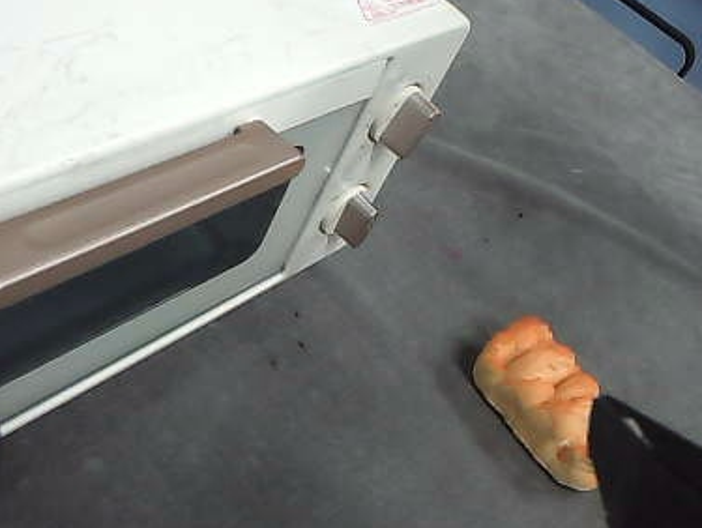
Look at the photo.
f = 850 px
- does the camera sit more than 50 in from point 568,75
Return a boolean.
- false
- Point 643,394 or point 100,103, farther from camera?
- Point 643,394 sits farther back.
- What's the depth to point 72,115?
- Somewhere near 11.1 in.
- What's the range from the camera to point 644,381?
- 24.2 in, roughly.
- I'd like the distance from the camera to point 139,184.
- It's about 11.4 in away.
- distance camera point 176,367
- 18.8 in, roughly.
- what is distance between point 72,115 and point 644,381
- Somewhere around 18.4 in.
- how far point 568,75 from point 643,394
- Close to 15.0 in.
